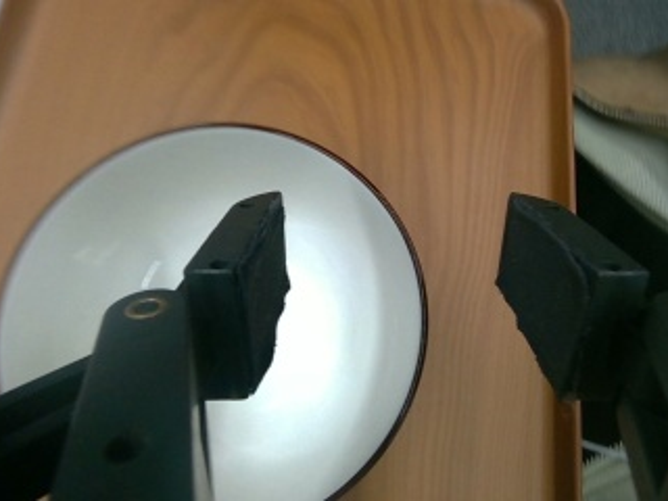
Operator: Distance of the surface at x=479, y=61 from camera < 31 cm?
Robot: Yes.
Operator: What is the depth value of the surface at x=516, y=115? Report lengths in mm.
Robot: Approx. 208 mm.
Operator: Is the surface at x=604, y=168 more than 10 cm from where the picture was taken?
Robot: Yes.
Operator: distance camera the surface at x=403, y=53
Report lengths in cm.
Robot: Approx. 21.8 cm.
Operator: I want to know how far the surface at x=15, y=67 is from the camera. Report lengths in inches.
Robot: Approx. 8.7 in.
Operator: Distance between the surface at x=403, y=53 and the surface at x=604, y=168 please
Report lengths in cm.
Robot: Approx. 11.2 cm.
